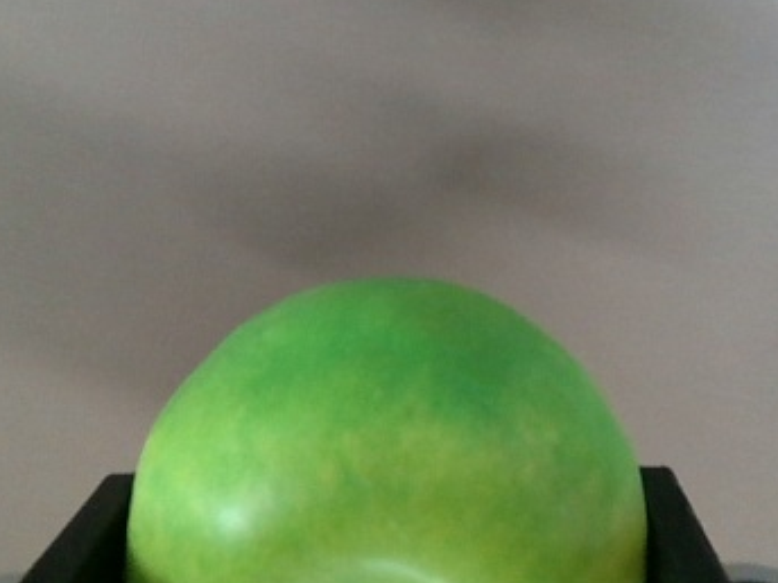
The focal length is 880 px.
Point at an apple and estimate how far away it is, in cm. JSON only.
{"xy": [385, 514], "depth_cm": 11.0}
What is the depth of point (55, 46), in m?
0.36
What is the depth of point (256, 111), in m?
0.34
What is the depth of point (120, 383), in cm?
39.9
